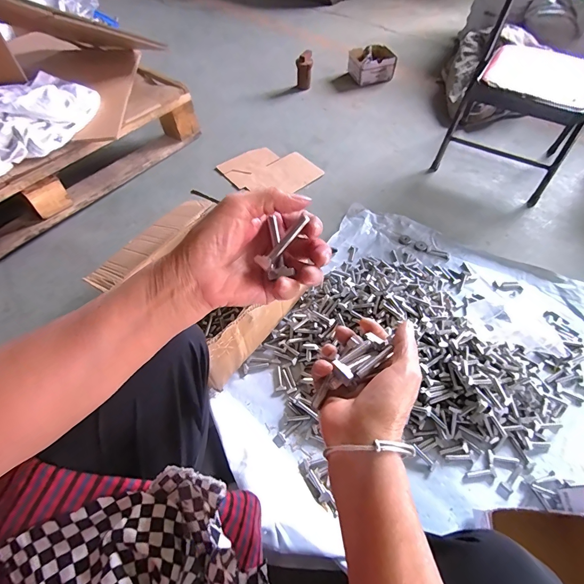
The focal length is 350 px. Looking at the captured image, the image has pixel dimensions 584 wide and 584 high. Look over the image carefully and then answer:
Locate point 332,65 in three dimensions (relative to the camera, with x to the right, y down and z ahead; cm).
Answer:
(17.6, -97.6, 151.1)

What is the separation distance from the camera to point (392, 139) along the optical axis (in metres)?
1.27

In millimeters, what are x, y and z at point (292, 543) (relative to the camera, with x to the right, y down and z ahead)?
(0, 345, 476)

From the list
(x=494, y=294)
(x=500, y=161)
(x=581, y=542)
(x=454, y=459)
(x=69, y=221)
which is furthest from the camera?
(x=500, y=161)

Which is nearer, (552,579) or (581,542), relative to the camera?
(552,579)

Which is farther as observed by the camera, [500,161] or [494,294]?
[500,161]

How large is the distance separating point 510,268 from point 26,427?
3.310 feet

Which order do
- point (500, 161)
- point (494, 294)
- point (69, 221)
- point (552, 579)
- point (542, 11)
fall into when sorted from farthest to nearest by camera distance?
point (542, 11) → point (500, 161) → point (69, 221) → point (494, 294) → point (552, 579)

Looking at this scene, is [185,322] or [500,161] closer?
[185,322]

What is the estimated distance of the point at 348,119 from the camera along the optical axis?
1391mm

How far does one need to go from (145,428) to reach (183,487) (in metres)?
0.06

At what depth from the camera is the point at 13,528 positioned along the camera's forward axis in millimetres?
260

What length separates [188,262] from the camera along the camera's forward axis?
252mm

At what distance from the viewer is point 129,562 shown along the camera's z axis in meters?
0.26

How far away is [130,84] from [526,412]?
1.38 metres

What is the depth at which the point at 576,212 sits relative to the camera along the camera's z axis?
3.356 feet

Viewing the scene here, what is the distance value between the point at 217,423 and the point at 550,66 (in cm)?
126.0

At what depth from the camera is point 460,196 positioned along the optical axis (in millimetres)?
1080

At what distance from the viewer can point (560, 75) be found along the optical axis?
0.93 metres

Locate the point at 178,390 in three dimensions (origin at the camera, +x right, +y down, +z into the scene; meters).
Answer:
(-0.100, 0.086, 0.305)

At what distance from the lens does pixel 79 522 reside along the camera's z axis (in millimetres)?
267

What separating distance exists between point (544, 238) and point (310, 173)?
0.70 m

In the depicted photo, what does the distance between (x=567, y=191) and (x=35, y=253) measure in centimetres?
159.0
